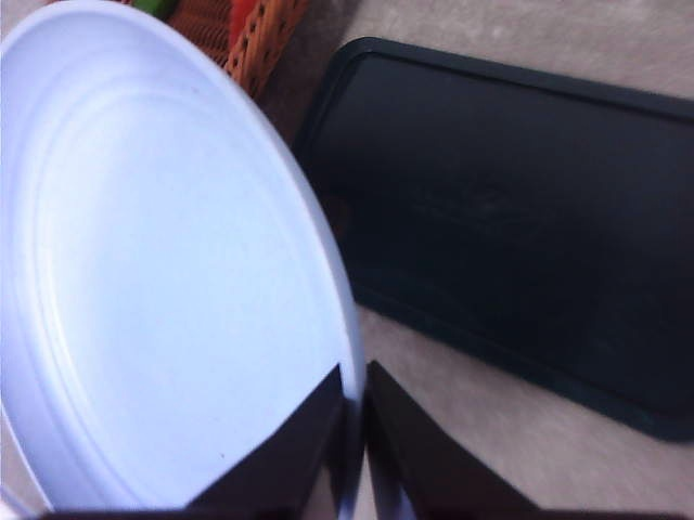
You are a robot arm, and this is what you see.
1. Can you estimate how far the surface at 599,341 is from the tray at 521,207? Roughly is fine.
8 cm
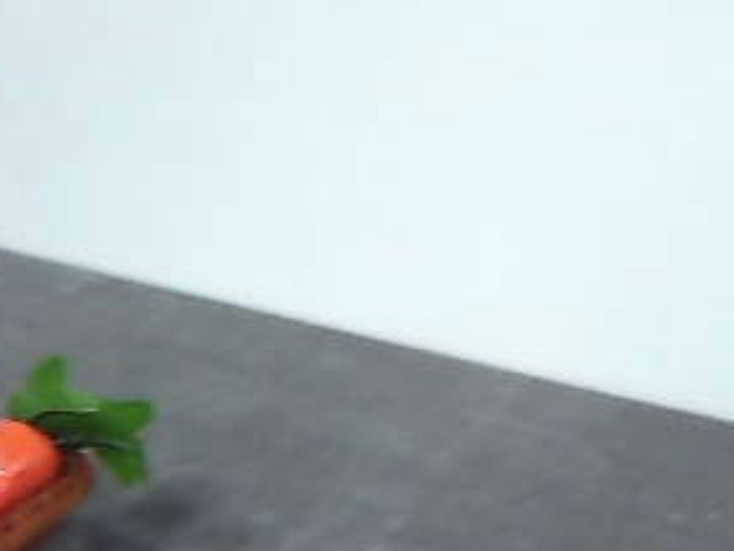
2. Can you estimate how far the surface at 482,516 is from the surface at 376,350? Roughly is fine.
22 cm
